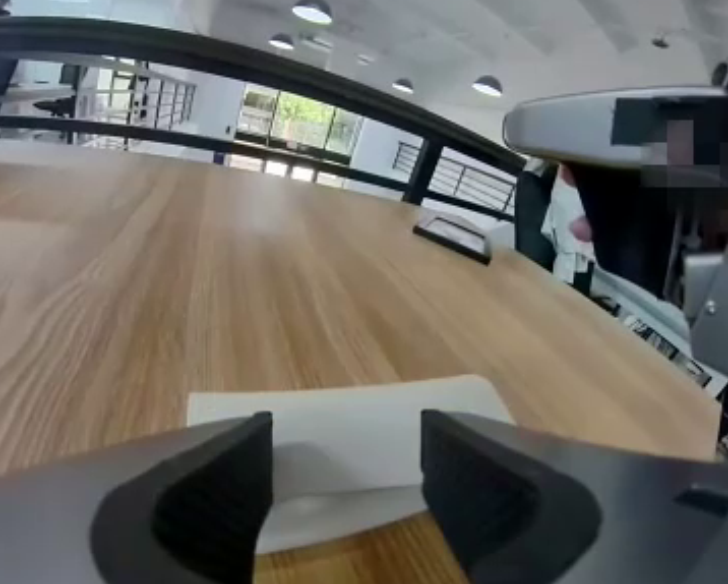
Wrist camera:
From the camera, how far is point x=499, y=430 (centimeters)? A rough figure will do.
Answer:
Point x=499, y=430 is at a depth of 8 centimeters.
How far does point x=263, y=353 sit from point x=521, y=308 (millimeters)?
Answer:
The actual distance between point x=521, y=308 and point x=263, y=353 is close to 360 millimeters.
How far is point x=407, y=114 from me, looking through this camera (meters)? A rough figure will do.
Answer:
Point x=407, y=114 lies at roughly 0.77 meters from the camera.
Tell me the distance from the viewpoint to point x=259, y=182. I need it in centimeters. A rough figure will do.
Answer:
Point x=259, y=182 lies at roughly 55 centimeters from the camera.
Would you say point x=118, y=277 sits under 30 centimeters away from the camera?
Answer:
yes
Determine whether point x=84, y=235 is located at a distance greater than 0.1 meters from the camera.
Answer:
yes
